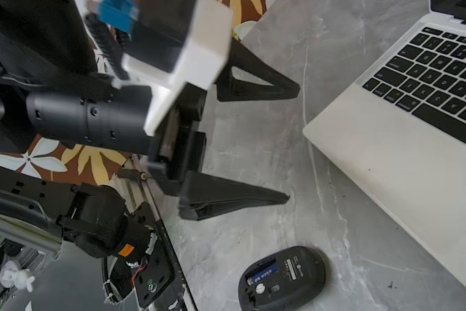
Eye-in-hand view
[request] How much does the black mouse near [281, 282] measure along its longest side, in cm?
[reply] 10 centimetres
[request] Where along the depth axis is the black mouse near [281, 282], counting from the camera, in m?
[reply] 0.30 metres
